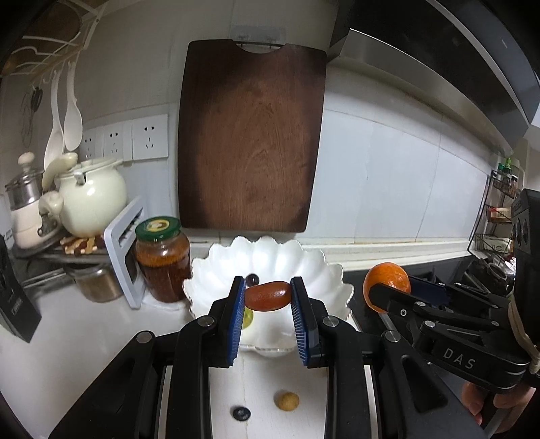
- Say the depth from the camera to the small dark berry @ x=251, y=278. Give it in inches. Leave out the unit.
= 15.5
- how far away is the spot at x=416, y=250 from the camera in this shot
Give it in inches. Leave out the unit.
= 21.5
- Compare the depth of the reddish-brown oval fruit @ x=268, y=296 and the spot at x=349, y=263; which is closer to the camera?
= reddish-brown oval fruit @ x=268, y=296
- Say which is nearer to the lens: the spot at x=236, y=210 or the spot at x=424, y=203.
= spot at x=236, y=210
